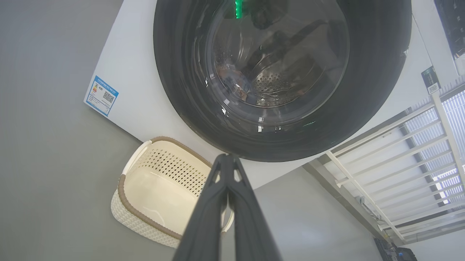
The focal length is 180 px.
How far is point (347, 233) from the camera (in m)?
1.318
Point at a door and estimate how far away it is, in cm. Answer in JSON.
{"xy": [182, 91], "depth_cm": 39.1}
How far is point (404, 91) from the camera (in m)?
0.361
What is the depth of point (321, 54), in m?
0.340
